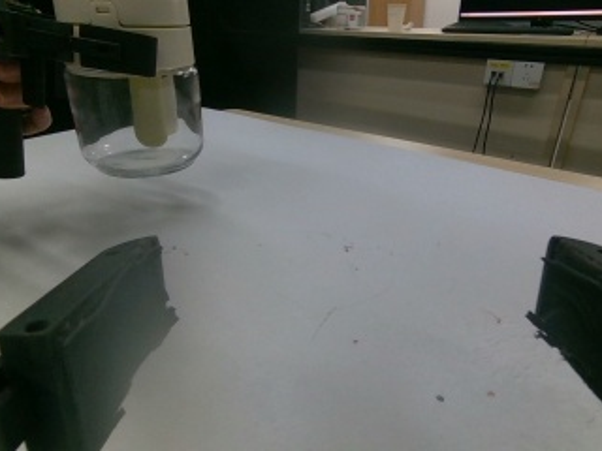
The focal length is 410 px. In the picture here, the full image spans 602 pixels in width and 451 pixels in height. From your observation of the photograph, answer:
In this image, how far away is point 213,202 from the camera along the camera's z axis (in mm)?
346

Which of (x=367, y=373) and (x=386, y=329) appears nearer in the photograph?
(x=367, y=373)

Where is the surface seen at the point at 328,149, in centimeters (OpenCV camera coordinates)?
(3.2, -8.7, 46.7)

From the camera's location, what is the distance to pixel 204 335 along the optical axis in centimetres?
20.5

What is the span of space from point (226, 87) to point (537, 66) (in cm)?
93.6

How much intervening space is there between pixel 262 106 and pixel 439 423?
1.206m

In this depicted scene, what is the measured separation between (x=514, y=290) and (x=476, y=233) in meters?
0.066

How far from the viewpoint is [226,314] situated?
0.720 feet

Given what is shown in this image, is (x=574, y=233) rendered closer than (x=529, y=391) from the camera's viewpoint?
No

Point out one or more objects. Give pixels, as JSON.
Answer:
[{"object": "clear glass bowl", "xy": [136, 123]}]

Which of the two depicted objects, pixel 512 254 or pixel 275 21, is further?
pixel 275 21

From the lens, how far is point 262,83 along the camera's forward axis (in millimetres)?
1237

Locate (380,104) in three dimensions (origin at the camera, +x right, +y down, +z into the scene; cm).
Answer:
(31.1, -47.1, 157.4)

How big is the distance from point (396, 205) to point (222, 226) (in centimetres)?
14.0

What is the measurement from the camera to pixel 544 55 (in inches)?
47.40

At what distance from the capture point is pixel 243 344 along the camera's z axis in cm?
20.0

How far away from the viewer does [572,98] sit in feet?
3.968

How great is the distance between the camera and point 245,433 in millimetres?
158
